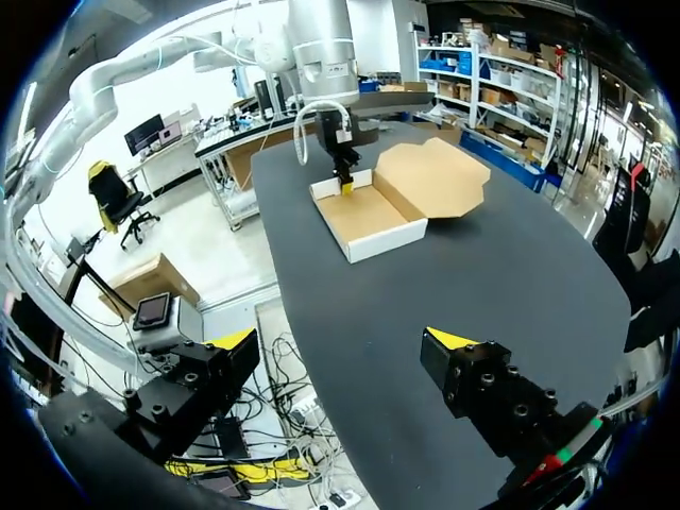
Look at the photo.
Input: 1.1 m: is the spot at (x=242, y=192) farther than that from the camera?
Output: Yep.
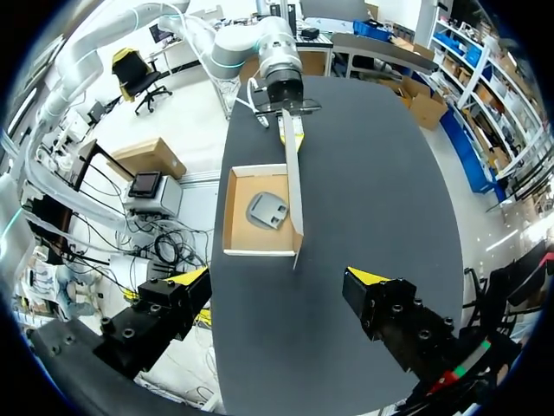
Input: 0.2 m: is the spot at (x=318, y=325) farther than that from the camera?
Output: Yep.
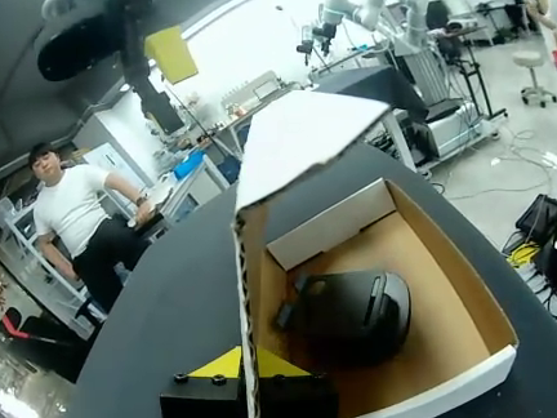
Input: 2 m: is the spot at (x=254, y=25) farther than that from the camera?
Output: Yep.
